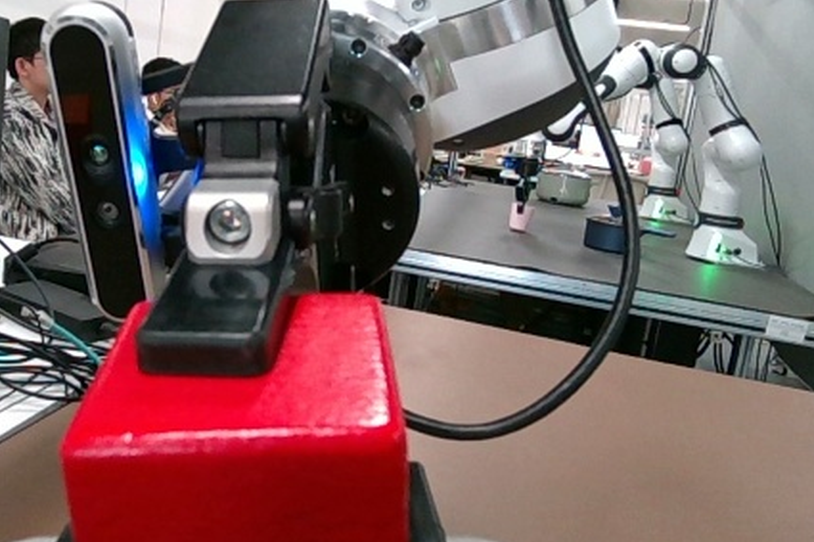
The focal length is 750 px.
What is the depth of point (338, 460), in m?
0.102
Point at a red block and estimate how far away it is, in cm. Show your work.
Location: (240, 502)
Edge pixels: (66, 482), (407, 482)
Size in the image = 407 − 66 = 341 px
Physical size ≈ 4.8 cm
Distance = focal length × physical size / size in the image = 750 × 4.8 / 341 = 10.6 cm
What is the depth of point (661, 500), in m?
0.716
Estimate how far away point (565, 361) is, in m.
1.122
